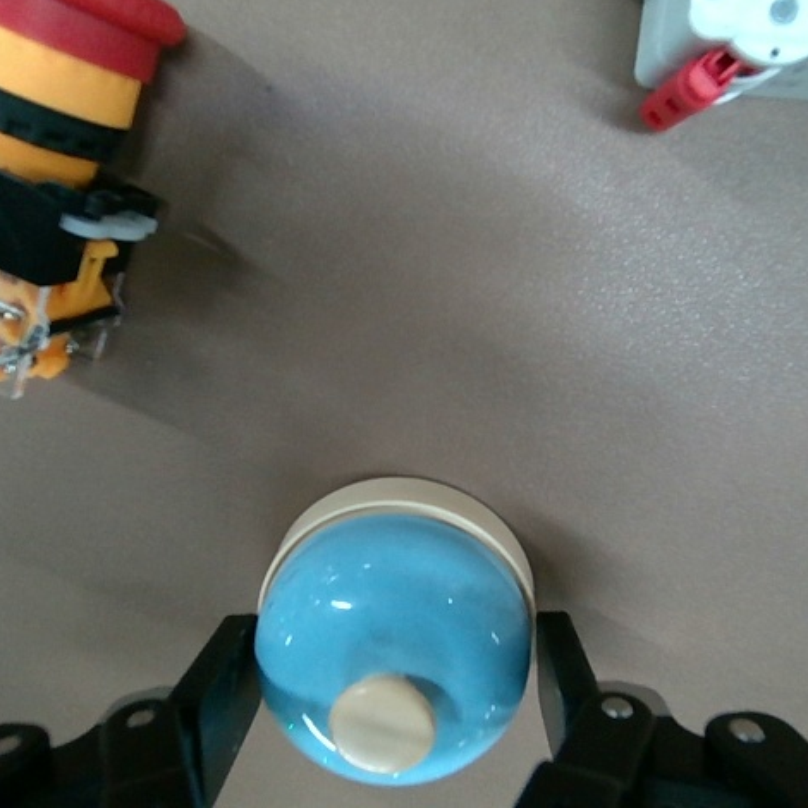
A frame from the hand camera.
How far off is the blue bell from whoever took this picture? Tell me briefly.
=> From the lens, the blue bell is about 4.8 in away.
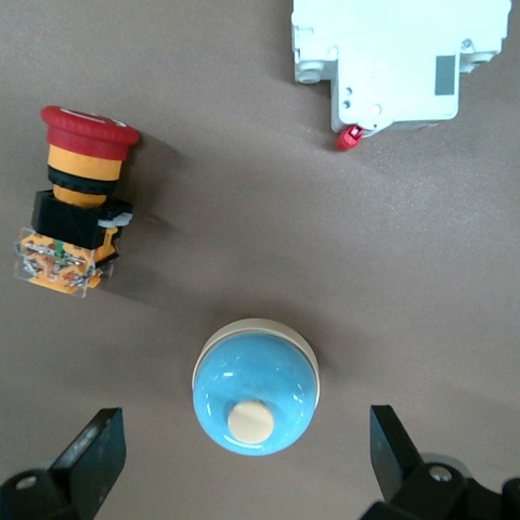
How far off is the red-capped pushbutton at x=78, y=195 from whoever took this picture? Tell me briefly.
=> From the lens, the red-capped pushbutton at x=78, y=195 is about 6.9 in away.
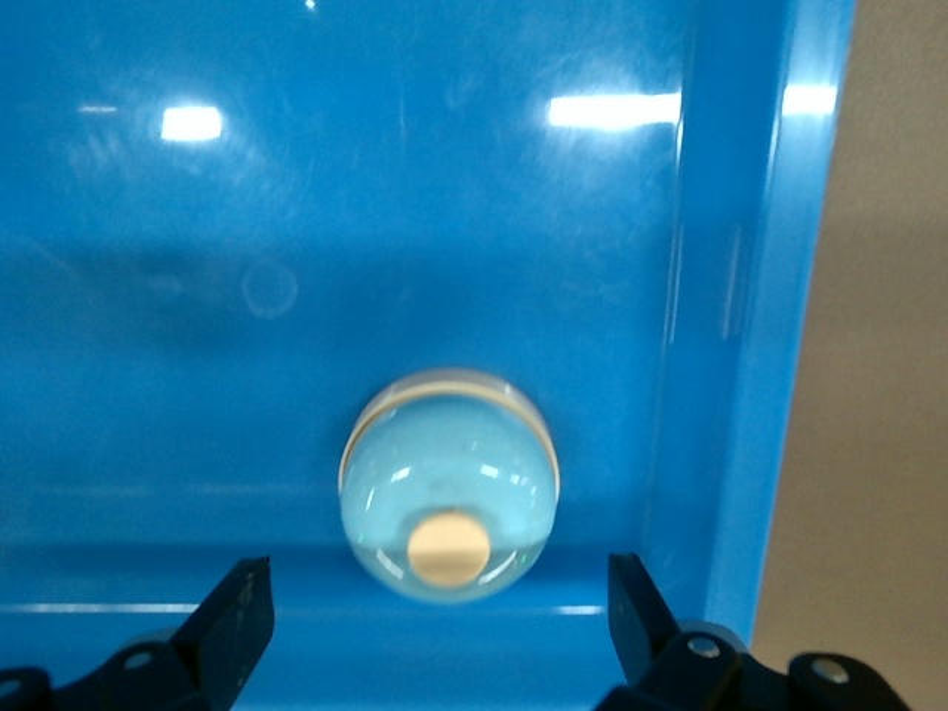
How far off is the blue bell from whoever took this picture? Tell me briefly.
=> From the lens, the blue bell is about 5.5 in away.
